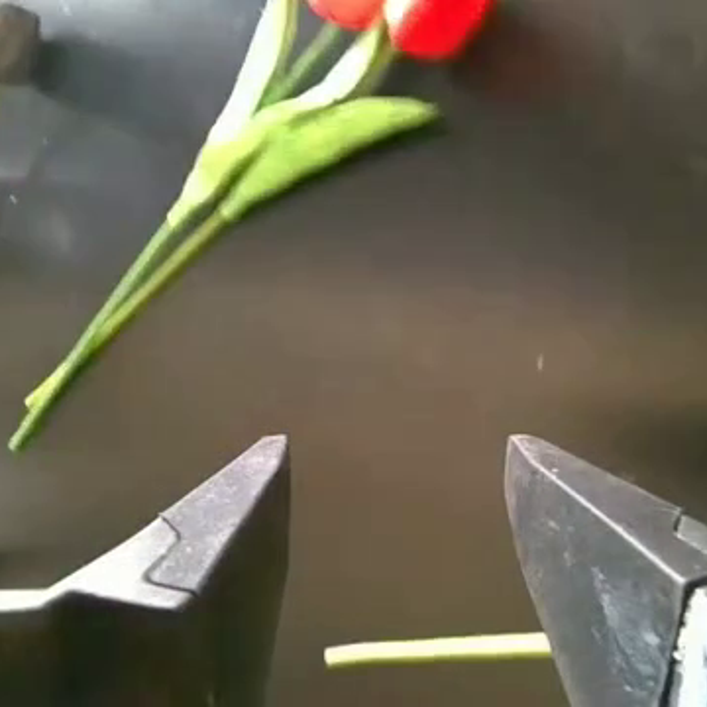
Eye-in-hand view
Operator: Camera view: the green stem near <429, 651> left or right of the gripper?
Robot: right
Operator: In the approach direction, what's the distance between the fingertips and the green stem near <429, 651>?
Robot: 77 mm
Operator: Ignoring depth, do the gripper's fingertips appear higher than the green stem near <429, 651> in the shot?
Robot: yes
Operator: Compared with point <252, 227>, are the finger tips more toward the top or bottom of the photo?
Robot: bottom
